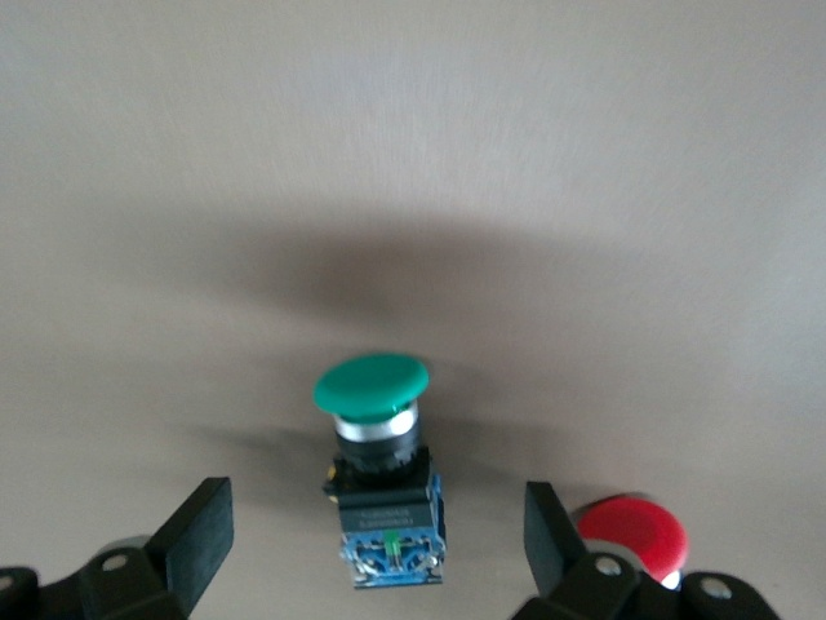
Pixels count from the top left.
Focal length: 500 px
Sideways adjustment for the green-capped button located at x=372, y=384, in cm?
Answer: 0.3 cm left.
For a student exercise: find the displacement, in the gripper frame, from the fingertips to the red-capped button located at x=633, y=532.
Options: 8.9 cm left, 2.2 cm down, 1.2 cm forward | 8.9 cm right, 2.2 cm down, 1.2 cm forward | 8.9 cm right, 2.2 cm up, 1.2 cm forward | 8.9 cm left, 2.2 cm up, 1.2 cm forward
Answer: 8.9 cm right, 2.2 cm down, 1.2 cm forward
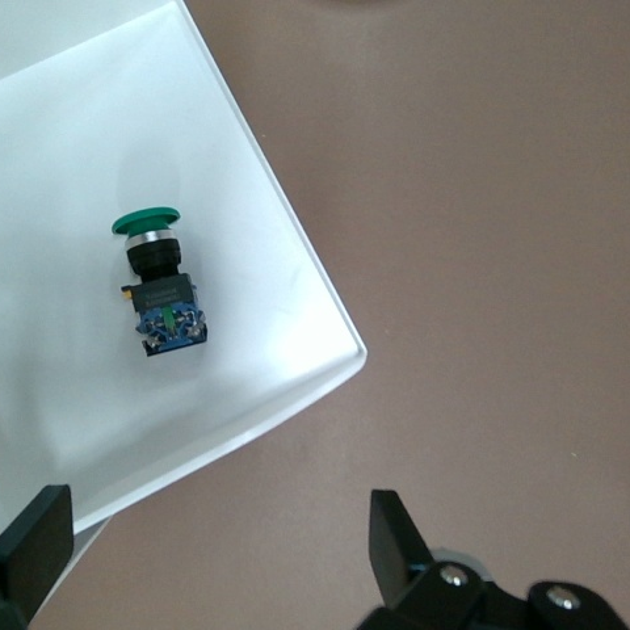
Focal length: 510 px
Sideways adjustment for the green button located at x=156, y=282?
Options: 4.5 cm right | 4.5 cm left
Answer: 4.5 cm left
